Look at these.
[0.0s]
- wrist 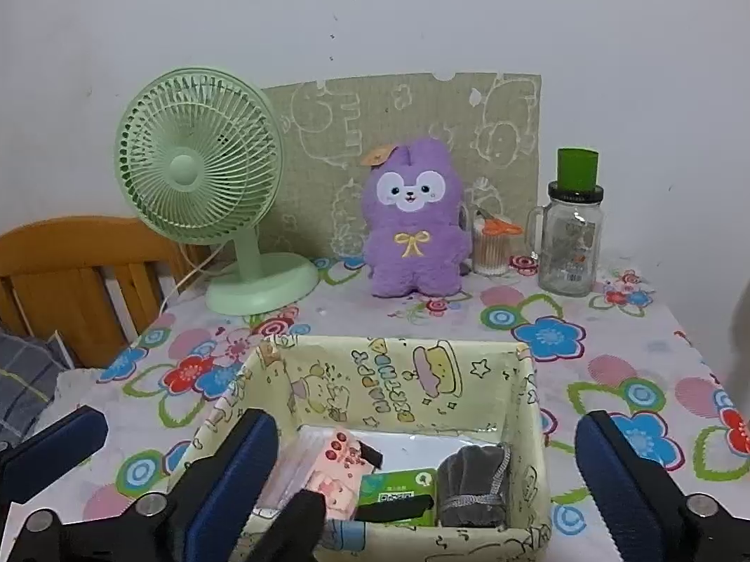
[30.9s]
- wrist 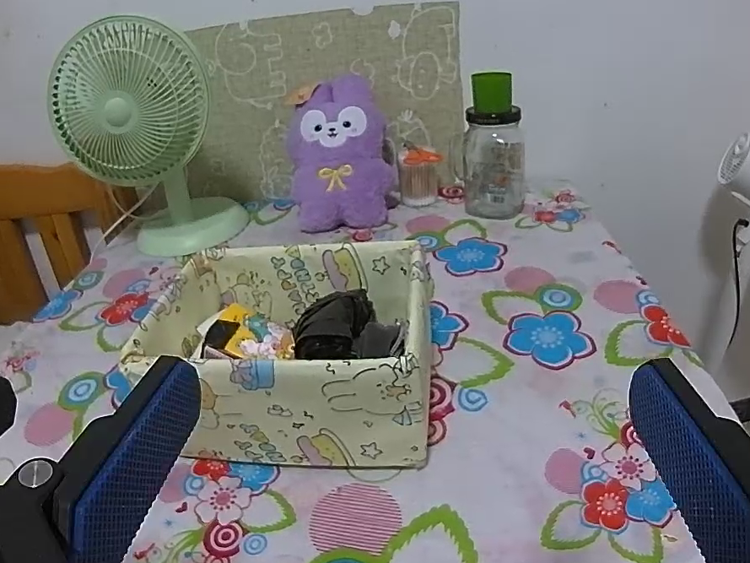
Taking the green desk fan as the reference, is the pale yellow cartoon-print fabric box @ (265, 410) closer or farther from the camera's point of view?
closer
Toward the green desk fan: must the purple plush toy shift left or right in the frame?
left
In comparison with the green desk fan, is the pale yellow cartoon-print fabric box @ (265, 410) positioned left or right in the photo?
right
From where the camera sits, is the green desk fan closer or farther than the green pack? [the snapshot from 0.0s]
farther
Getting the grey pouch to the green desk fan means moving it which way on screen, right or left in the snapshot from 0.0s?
left
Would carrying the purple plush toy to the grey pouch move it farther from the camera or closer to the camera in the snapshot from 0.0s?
closer
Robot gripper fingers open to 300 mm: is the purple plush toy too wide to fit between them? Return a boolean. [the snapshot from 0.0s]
false
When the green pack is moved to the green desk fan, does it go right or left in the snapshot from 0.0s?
left
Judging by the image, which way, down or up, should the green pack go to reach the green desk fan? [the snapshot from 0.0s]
up
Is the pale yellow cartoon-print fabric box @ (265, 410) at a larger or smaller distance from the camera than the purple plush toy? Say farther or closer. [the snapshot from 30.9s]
closer
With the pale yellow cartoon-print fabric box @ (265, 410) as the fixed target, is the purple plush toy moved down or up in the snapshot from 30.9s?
down
